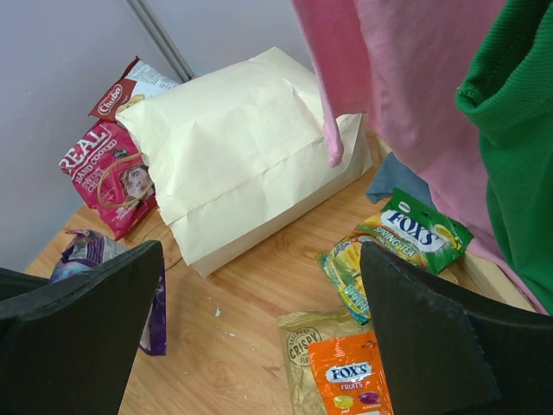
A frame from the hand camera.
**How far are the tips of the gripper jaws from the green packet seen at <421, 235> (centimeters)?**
Close to 29.9 cm.

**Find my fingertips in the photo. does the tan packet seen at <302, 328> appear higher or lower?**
In the photo, the tan packet seen at <302, 328> appears lower than the fingertips.

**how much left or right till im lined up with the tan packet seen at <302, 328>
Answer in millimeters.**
Approximately 40 mm right.

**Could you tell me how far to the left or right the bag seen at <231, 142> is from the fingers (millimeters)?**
It's 52 mm left.

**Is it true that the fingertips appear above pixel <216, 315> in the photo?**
Yep.

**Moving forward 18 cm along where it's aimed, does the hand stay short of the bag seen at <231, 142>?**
yep

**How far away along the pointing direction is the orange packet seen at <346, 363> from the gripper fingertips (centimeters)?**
It's 1.2 cm.

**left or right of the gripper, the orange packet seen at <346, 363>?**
Should be right.

